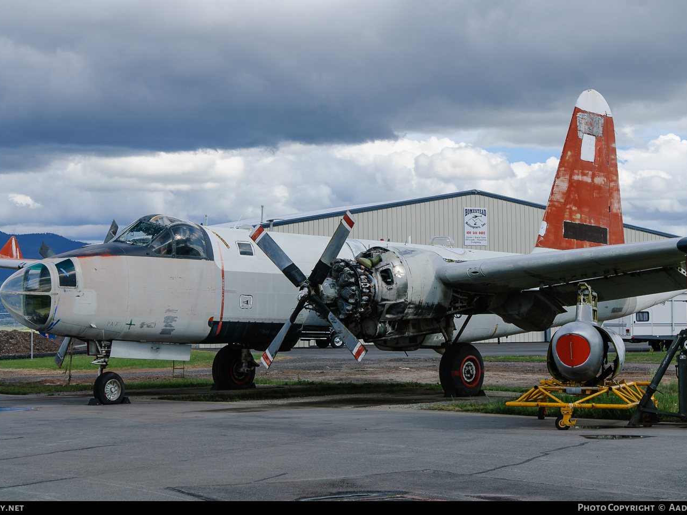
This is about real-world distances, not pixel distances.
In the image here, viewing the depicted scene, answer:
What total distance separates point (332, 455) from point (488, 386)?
41.8 ft

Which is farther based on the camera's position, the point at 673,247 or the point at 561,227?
the point at 561,227

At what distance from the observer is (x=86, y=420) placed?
12.2m

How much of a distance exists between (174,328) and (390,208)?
33.4 m

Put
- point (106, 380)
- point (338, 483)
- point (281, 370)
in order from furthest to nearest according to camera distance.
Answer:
point (281, 370) → point (106, 380) → point (338, 483)

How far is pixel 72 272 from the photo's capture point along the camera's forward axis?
14496 millimetres

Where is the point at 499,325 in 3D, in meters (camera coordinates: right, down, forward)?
(4.39, 1.92, 20.39)

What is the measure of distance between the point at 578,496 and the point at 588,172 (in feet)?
51.5

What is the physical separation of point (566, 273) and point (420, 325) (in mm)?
3658

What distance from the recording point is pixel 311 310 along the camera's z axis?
637 inches

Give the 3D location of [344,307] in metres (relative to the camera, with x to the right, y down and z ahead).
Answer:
(0.01, 1.07, 15.30)

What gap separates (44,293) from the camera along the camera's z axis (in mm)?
14235

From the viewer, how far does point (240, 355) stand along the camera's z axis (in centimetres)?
1961

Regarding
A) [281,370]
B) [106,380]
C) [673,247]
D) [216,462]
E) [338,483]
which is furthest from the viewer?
[281,370]

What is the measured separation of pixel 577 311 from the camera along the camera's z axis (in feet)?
41.6

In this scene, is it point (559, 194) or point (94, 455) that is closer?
point (94, 455)

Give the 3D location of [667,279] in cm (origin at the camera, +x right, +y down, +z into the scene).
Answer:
(707, 47, 1575)

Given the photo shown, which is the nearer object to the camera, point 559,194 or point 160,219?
point 160,219

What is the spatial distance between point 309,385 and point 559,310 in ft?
24.2

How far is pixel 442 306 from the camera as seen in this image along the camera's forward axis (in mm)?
16305

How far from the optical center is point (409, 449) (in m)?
8.94

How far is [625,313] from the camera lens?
21.3m

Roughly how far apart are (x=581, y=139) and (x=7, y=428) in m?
16.2
